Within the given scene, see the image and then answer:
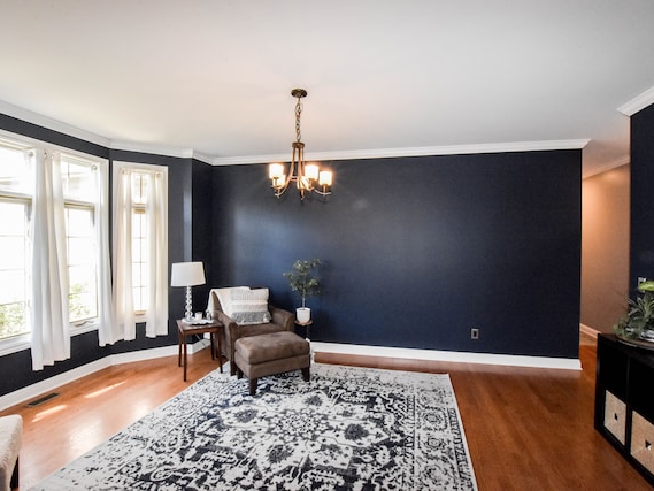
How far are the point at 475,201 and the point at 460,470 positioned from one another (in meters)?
3.12

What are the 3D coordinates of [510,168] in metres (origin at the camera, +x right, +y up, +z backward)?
(2.31, 0.97, -4.28)

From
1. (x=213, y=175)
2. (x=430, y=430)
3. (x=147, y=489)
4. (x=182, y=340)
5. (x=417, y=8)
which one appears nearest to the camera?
(x=417, y=8)

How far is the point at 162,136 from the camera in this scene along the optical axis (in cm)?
406

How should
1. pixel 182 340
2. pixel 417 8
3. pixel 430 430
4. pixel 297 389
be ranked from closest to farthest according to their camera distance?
pixel 417 8 → pixel 430 430 → pixel 297 389 → pixel 182 340

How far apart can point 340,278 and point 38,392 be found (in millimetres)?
3511

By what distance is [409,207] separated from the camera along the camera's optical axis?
15.0 feet

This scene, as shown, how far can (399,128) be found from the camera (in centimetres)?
370

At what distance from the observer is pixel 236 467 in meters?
2.30

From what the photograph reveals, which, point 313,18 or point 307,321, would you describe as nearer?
point 313,18

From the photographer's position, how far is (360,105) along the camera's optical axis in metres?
3.07

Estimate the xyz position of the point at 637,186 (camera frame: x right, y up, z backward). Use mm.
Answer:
(2820, 532, -3094)

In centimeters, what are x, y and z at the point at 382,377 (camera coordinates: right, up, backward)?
(62, -148, -383)

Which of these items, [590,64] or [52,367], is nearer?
[590,64]

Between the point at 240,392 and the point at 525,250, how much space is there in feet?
12.2

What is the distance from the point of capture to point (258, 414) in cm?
300

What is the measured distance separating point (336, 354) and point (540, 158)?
3626mm

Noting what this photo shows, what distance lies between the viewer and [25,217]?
135 inches

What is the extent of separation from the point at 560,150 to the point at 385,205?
7.18ft

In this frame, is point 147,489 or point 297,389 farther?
point 297,389

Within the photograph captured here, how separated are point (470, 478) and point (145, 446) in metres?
2.29

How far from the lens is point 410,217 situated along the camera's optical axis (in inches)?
180

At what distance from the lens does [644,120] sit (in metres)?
2.99
